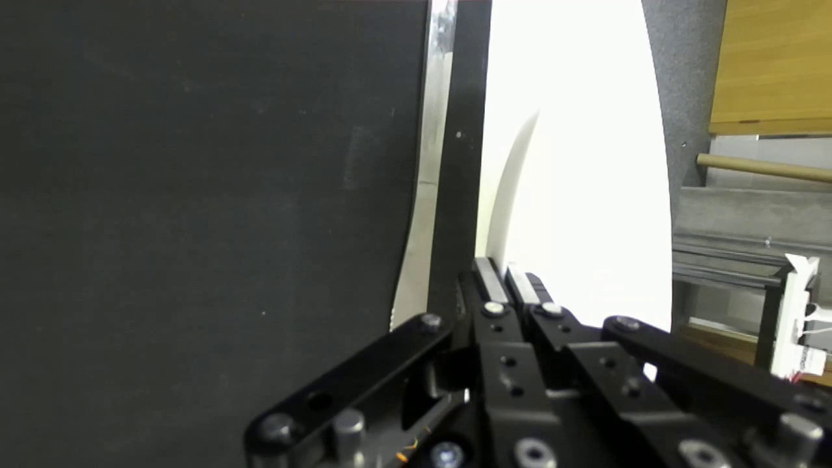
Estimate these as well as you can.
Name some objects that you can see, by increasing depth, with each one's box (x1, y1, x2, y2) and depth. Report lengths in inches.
- yellow wooden cabinet: [709, 0, 832, 135], 111.6 in
- wooden rod: [697, 153, 832, 183], 113.0 in

